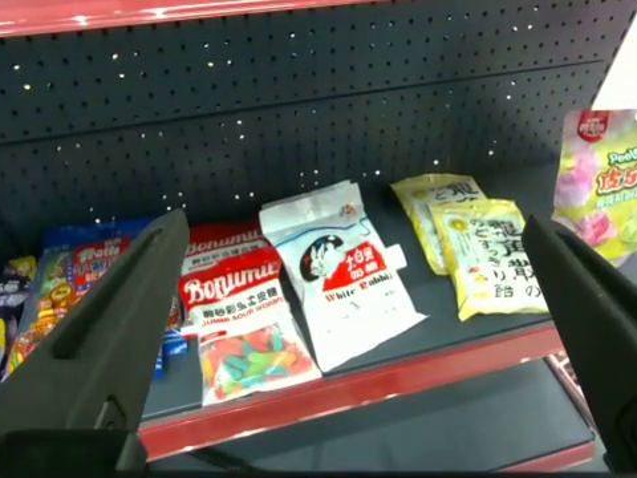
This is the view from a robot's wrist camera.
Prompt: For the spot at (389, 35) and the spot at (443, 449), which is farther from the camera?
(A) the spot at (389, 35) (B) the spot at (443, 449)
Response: B

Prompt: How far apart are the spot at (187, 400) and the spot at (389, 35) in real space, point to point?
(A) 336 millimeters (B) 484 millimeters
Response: B

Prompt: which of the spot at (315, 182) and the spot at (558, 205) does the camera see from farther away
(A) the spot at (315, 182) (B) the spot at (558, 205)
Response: A

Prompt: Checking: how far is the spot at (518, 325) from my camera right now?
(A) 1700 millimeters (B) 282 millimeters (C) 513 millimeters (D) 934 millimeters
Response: C

